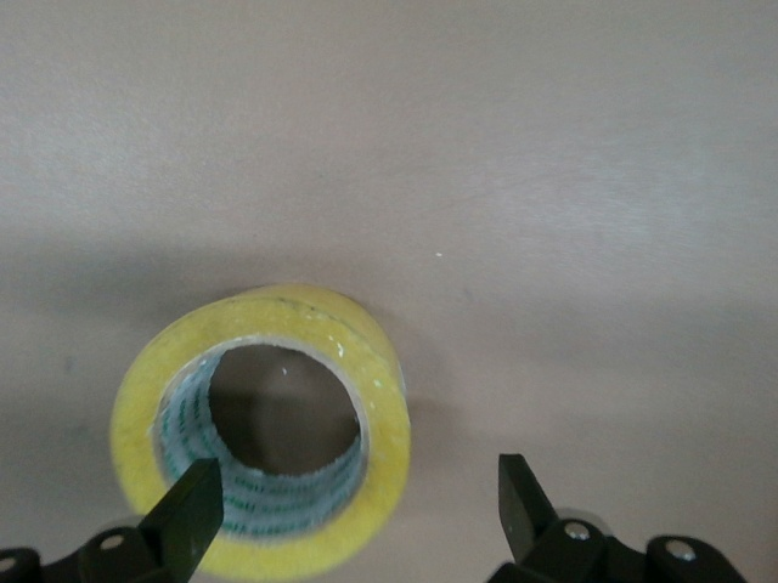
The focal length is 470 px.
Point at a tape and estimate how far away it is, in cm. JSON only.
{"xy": [289, 527], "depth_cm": 17.4}
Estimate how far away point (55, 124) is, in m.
0.198
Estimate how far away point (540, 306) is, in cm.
20.9
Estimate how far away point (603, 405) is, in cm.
21.4
